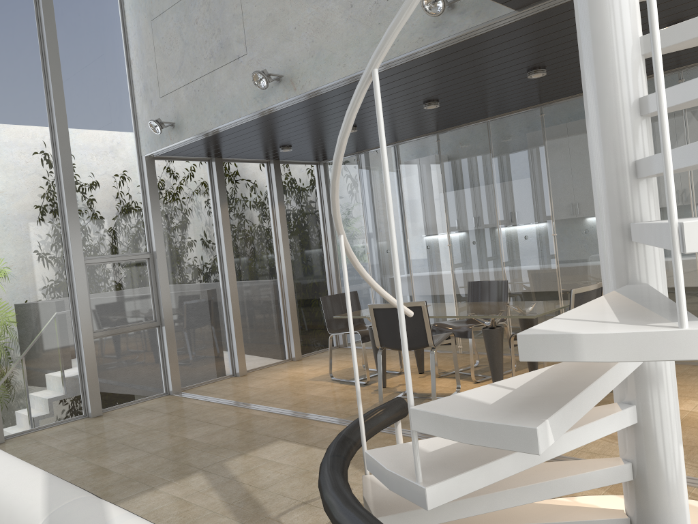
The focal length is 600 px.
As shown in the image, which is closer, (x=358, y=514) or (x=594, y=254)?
(x=358, y=514)

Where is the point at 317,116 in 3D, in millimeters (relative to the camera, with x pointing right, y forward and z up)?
(-294, 5727, 1379)

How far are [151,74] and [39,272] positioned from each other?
236 cm

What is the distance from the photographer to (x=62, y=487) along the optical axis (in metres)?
2.07

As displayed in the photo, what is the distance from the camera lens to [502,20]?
3656 mm

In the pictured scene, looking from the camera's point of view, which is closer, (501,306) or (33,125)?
(501,306)

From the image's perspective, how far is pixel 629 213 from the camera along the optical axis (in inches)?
77.5

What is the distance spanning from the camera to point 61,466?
15.2 ft

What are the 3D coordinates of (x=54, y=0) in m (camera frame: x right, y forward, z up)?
(-3.04, 6.23, 2.69)

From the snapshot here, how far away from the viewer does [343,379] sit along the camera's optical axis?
6.55 m

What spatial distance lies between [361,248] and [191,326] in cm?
253

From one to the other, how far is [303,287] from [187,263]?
183 cm

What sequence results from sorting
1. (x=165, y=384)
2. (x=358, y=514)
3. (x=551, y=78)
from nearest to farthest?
(x=358, y=514)
(x=551, y=78)
(x=165, y=384)

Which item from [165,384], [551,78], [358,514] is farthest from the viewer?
[165,384]

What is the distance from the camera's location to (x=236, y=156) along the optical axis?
7447mm

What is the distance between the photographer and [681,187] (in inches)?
216

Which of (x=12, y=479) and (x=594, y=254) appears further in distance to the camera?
(x=594, y=254)

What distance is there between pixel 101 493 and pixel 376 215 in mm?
5041

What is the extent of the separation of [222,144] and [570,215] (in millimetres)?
3768

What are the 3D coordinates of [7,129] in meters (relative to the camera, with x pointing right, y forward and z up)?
(-3.29, 5.84, 1.28)

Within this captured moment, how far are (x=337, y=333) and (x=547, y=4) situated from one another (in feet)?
13.1

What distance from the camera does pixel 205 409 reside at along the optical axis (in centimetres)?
597

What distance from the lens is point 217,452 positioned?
457 cm
